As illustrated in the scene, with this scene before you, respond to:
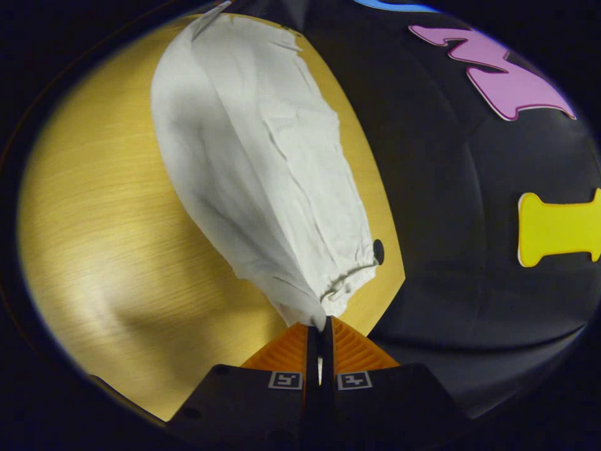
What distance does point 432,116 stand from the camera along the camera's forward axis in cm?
29.3

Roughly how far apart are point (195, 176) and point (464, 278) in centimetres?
51.3

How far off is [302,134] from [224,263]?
20.5cm

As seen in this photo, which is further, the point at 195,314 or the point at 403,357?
the point at 403,357

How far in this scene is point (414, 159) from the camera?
1.198 feet

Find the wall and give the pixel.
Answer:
(465, 207)

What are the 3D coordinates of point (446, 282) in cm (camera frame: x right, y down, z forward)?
(33.8, 14.9, 35.7)

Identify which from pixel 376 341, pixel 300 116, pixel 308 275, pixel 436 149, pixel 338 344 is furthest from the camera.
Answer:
pixel 376 341

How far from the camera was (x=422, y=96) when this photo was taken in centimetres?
28.8

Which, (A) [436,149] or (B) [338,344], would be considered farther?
(A) [436,149]

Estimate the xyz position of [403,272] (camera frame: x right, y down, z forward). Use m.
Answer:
(0.258, 0.133, 0.444)

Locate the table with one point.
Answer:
(102, 238)

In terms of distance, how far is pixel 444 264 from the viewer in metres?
0.359

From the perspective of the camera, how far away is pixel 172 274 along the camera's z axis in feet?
0.386

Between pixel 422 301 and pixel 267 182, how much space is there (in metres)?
0.474

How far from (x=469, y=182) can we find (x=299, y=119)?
34.2cm

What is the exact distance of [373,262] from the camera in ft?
1.004

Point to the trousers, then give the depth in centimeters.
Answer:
[265, 163], 19.1 centimeters

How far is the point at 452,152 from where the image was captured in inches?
11.44

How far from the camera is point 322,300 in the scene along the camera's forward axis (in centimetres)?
20.3
